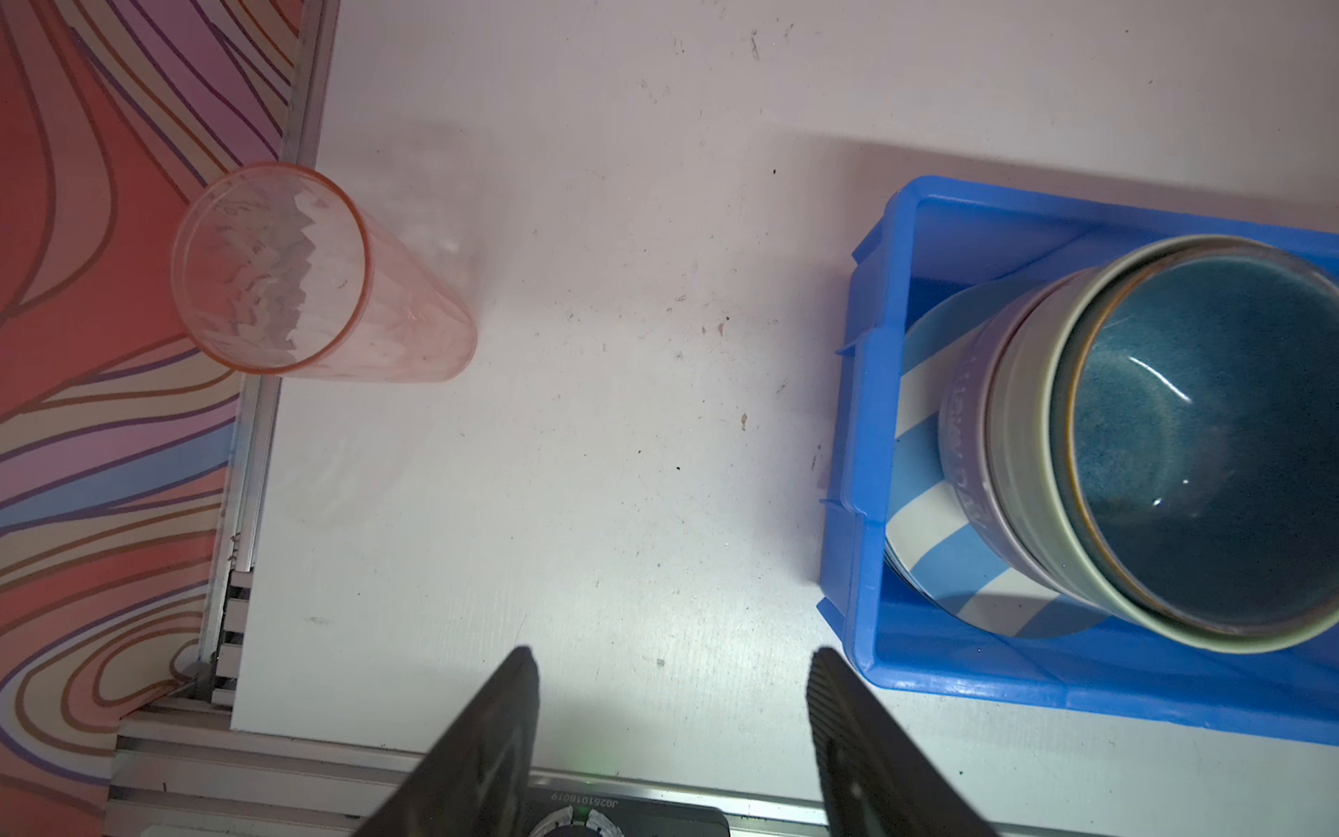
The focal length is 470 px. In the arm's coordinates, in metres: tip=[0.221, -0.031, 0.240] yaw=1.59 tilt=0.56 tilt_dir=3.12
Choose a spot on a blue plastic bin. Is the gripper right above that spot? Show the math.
Blue plastic bin: at (959, 234)
Going straight down, the gripper lands at: (659, 524)
Error right in the image ≈ 0.171 m
Error up in the image ≈ 0.161 m
Image right, in the arm's axes = (cos(yaw), sin(yaw)) = (cos(1.59), sin(1.59)) = (-0.019, 1.000)
Image up, in the arm's axes = (-sin(yaw), cos(yaw)) = (-1.000, -0.019)
Move = error right × image right + error up × image up = 0.171 × (-0.019, 1.000) + 0.161 × (-1.000, -0.019) = (-0.164, 0.168) m
Target = tip + move = (0.221, -0.031) + (-0.164, 0.168) = (0.057, 0.137) m
Distance to move = √((-0.164)² + 0.168²) = 0.235 m
Lined up (within 0.02 m)? 0.235 ≥ 0.02, so no
